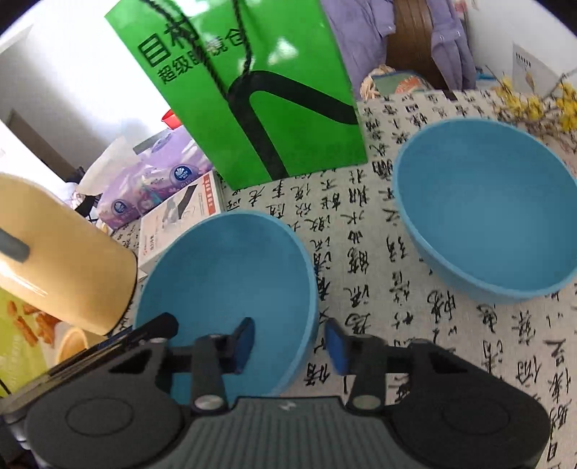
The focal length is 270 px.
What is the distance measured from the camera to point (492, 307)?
6.00 inches

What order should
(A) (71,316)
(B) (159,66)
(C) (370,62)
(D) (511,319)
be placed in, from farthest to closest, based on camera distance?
(C) (370,62) > (A) (71,316) > (B) (159,66) > (D) (511,319)

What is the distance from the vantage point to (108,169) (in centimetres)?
32.8

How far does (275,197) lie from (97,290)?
23.8 centimetres

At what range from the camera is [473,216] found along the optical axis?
177 mm

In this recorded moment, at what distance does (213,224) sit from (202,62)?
14.6cm

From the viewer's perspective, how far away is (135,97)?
2.026 m

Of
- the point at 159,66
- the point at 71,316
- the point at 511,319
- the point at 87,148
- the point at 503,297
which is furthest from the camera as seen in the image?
the point at 87,148

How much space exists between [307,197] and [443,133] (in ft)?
0.483

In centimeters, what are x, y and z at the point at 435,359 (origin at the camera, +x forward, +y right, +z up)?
(7.4, 4.8, -3.2)

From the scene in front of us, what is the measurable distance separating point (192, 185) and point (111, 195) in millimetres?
153

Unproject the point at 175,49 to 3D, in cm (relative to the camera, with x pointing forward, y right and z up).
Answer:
(16.1, -9.7, 18.0)

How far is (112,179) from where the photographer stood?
0.341 m

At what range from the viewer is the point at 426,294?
7.04 inches

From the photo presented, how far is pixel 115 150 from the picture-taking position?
1.051ft

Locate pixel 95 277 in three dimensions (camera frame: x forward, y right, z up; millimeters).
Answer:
(257, -229, -21)

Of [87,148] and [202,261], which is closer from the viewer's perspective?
[202,261]

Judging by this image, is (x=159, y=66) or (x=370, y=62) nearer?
(x=159, y=66)

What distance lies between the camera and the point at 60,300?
0.226m

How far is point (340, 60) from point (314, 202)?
0.139 metres

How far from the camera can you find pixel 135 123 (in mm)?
2327

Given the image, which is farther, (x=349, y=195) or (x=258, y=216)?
(x=349, y=195)

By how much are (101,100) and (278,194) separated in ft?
10.212
